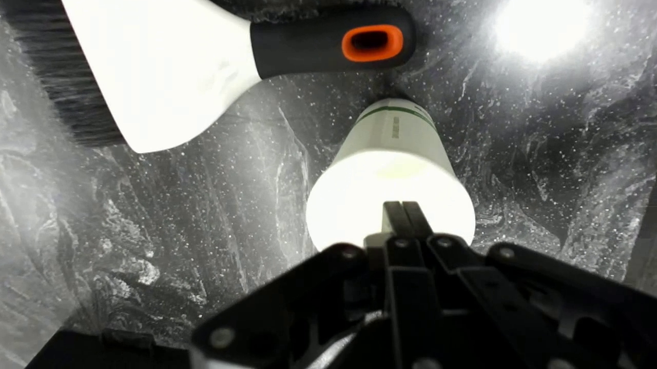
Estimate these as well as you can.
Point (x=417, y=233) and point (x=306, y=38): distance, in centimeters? 15.5cm.
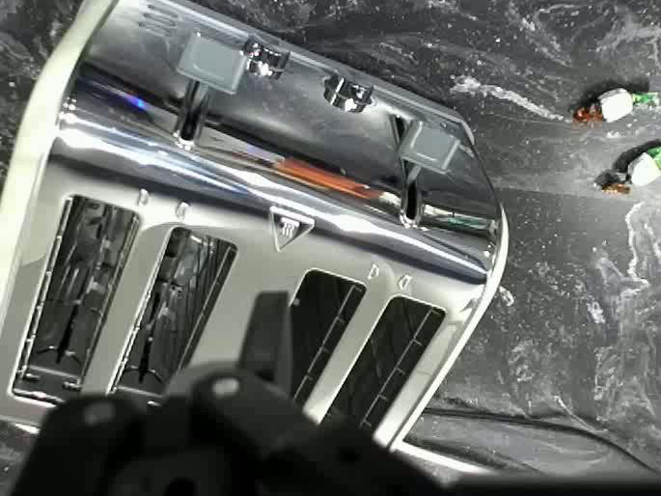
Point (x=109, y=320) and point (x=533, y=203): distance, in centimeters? 34.7cm.
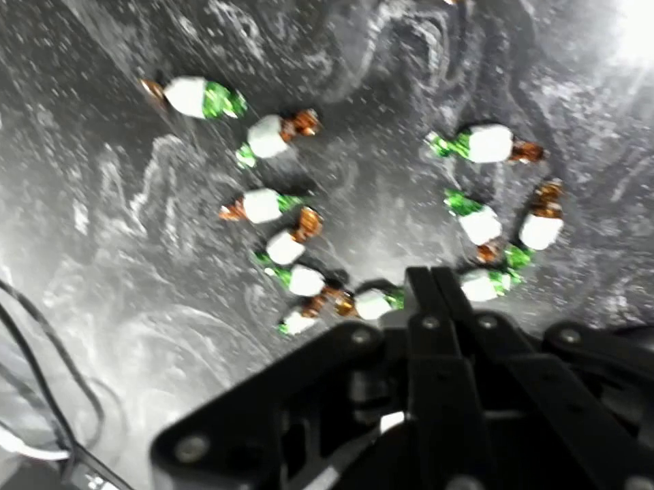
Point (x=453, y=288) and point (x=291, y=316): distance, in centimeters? 24.2cm.
